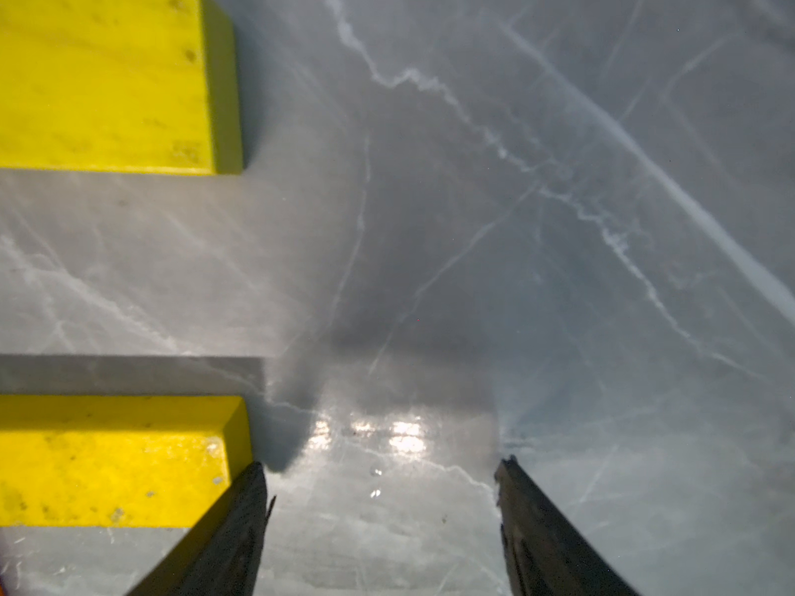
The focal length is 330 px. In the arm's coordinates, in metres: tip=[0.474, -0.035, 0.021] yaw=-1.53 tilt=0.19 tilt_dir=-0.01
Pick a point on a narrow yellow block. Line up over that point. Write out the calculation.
Narrow yellow block: at (21, 460)
Spot straight below the gripper: (385, 463)
Offset right in the picture ≈ -0.092 m
Offset up in the picture ≈ 0.012 m
Picture right, in the arm's axes = (cos(yaw), sin(yaw)) = (cos(-1.53), sin(-1.53)) = (0.041, -0.999)
Picture up, in the arm's axes = (-sin(yaw), cos(yaw)) = (0.999, 0.041)
Move = offset right · picture right + offset up · picture up = -0.092 · (0.041, -0.999) + 0.012 · (0.999, 0.041) = (0.008, 0.092) m
New position = tip + move = (0.474, -0.035) + (0.008, 0.092) = (0.482, 0.057) m
Distance to move = √(0.008² + 0.092²) = 0.092 m
Lined up to begin with (within 0.02 m)? 0.092 ≥ 0.02, so no
